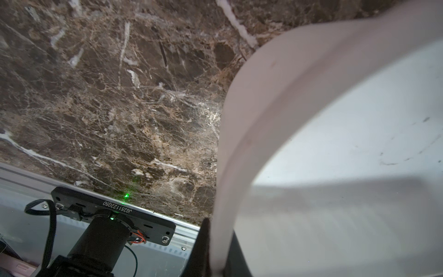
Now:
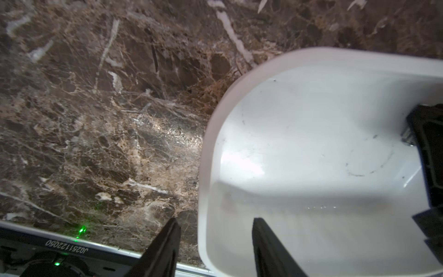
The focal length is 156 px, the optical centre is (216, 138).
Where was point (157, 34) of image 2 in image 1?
[163, 31]
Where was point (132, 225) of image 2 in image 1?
[161, 195]
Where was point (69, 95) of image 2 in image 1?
[101, 92]
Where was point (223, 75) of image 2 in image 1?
[227, 63]
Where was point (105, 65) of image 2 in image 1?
[123, 64]
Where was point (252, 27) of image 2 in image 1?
[255, 9]
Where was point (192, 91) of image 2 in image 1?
[199, 82]
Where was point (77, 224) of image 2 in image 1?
[122, 192]
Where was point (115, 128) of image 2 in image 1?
[139, 118]
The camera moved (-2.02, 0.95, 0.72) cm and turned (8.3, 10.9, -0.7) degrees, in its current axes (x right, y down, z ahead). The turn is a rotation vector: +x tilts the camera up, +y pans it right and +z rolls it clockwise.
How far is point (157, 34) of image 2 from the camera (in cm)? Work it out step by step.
Same point in image 1: (163, 31)
Lens distortion: small, but non-square pixels can throw off triangulation
Estimated depth ≈ 10.9 cm
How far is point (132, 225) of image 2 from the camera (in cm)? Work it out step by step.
Same point in image 1: (161, 195)
Lens distortion: small, but non-square pixels can throw off triangulation
Estimated depth ≈ 18.8 cm
